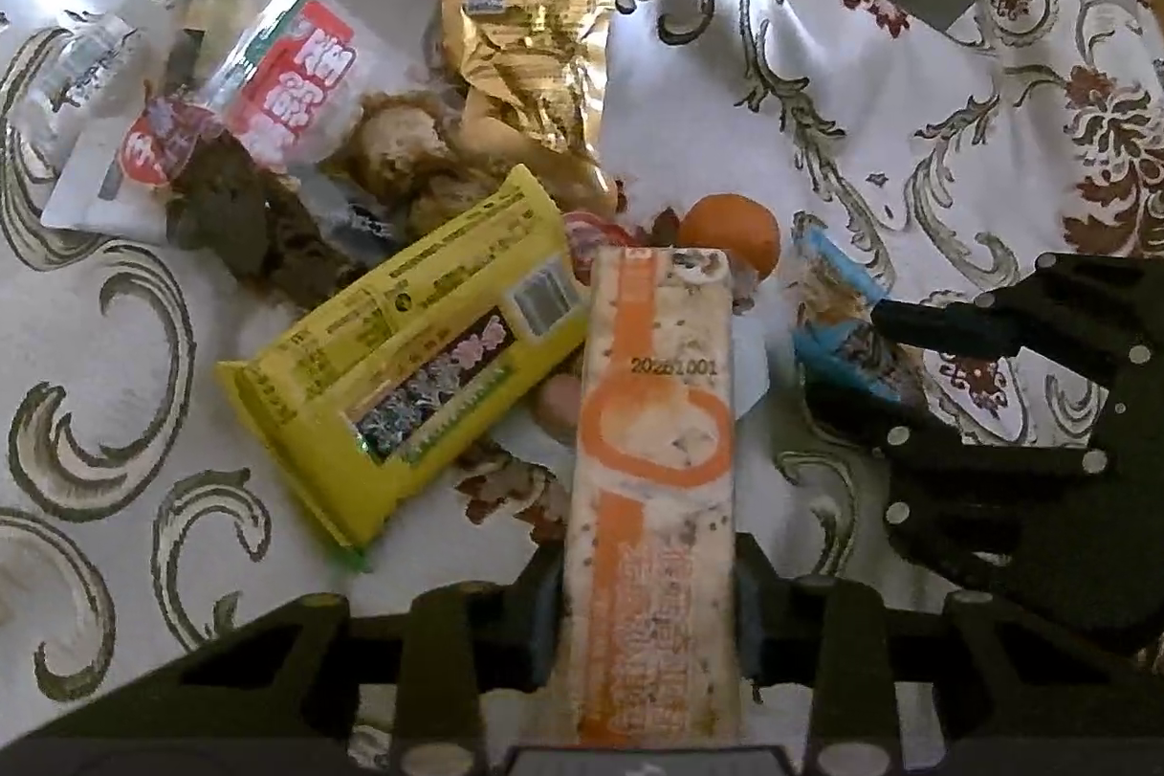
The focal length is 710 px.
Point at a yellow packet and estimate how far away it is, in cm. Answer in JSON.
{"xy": [378, 390], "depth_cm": 15.7}
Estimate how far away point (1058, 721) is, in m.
0.060
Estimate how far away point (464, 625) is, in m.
0.090
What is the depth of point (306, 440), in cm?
14.4
